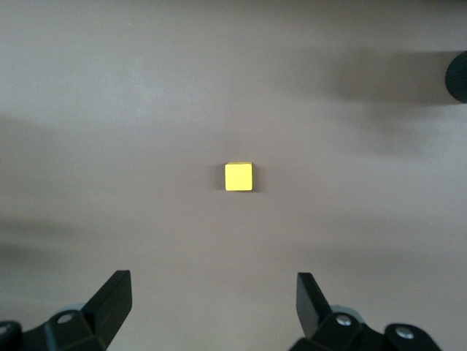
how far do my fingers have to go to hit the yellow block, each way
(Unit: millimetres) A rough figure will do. right by 21, up by 25, forward by 373
